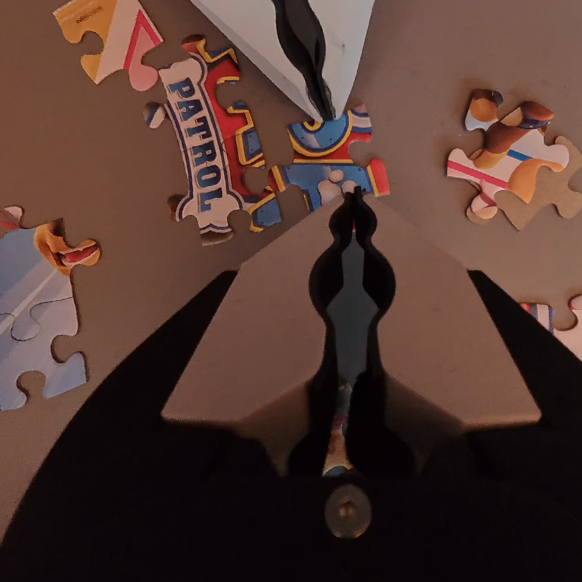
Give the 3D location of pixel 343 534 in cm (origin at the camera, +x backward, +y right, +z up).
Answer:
(-5.2, 0.7, -2.8)

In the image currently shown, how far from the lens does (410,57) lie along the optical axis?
0.480ft

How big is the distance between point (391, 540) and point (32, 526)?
1.80 inches

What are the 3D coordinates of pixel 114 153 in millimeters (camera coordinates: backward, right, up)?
(-172, -71, 59)

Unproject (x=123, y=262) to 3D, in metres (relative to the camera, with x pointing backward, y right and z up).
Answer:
(-0.173, -0.065, 0.014)

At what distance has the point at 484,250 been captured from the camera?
0.475ft

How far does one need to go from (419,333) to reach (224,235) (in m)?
0.105

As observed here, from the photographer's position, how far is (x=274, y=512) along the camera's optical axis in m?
0.055

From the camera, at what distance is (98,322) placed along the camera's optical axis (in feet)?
0.576

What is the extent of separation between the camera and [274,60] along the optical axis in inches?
4.79

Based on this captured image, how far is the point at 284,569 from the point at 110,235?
0.152 meters

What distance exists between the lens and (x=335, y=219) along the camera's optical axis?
113 mm

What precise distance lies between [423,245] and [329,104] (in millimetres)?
72

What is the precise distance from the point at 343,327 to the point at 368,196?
5.6cm

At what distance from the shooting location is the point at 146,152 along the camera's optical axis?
169 mm

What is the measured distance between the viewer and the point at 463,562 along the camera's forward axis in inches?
1.88

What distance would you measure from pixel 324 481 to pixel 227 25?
0.121 m

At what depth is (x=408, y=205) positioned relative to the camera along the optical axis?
5.90 inches
